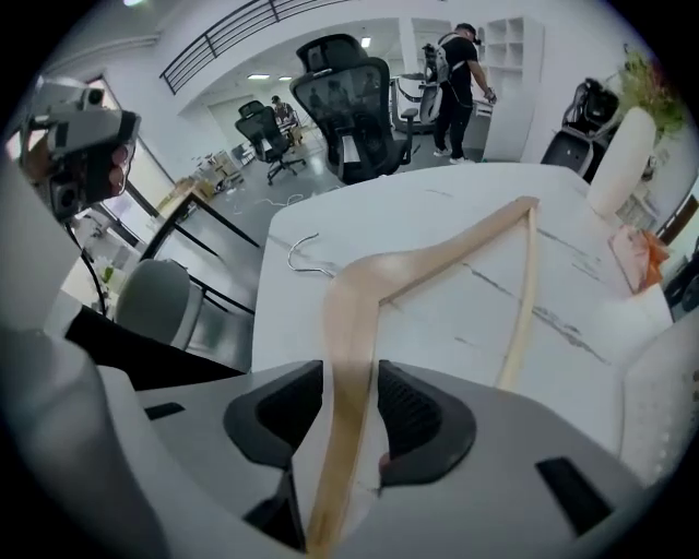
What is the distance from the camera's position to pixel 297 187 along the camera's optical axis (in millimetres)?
1871

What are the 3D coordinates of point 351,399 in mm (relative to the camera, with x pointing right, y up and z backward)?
(0, -91, -113)

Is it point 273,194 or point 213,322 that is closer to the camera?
point 213,322

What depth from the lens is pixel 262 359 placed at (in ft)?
0.416

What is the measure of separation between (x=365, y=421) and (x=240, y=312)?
1365 mm

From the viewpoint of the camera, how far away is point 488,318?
10.2 centimetres

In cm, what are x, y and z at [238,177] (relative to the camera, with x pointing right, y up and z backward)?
(-241.2, 225.3, -281.1)

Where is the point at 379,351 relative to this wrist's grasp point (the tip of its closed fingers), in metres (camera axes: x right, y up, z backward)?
(0.028, 0.003, -0.006)

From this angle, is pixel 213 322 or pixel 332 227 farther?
pixel 213 322

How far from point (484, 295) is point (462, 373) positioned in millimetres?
63

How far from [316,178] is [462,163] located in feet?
5.918

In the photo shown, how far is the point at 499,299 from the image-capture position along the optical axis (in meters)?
0.106

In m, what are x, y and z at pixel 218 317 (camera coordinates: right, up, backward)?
(-1.112, -0.298, -1.167)

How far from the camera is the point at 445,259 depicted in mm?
129

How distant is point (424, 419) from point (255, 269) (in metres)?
1.556

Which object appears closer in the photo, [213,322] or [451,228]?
[451,228]

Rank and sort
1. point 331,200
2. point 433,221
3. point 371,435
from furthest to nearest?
1. point 331,200
2. point 433,221
3. point 371,435

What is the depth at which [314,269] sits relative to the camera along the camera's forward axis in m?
0.159

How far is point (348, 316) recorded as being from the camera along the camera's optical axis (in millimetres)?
131

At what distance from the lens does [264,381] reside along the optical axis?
0.070 m

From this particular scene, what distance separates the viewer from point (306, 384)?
89 mm

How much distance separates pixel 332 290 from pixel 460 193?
7.64 inches

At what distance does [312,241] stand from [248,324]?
3.913 feet

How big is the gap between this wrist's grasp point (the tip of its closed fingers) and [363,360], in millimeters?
24

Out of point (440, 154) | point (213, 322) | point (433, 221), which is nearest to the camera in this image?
point (433, 221)

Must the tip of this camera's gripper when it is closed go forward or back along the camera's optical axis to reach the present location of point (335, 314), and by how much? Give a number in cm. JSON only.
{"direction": "forward", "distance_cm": 2.9}

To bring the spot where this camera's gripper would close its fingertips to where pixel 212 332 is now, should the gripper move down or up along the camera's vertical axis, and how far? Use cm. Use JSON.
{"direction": "down", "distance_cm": 36.9}
